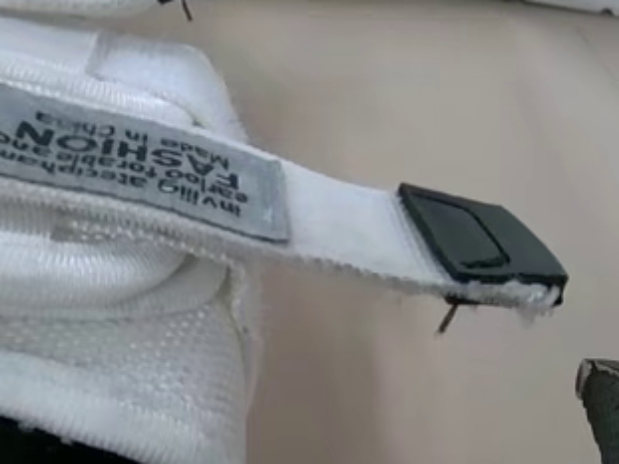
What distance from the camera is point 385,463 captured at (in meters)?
0.147

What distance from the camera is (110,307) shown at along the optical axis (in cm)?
7.9

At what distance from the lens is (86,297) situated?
7.6 cm

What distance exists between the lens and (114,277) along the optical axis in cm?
7.8

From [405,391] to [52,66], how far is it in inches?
3.60

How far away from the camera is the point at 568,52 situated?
0.940 feet

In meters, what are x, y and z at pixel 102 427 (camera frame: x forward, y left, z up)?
(0.072, 0.020, -0.019)

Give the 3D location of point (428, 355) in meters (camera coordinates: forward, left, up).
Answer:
(0.169, -0.025, -0.027)

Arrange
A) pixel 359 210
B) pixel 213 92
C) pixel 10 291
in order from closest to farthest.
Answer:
pixel 10 291, pixel 359 210, pixel 213 92

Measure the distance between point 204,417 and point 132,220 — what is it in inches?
0.84

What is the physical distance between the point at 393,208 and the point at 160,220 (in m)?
0.038

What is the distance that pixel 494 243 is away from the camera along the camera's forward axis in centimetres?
10.7

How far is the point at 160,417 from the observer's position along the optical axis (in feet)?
0.246

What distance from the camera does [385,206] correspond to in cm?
10.8

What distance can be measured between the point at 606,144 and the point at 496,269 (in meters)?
0.165

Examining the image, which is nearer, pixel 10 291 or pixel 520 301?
pixel 10 291

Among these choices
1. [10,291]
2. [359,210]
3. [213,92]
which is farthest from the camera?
[213,92]

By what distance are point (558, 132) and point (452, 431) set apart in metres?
0.125

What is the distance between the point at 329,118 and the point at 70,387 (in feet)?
0.537

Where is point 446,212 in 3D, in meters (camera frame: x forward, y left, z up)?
(0.109, -0.018, 0.003)

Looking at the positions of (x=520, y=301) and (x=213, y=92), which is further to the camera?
(x=213, y=92)

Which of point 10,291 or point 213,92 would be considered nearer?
point 10,291

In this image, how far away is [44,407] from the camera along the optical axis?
2.78 inches
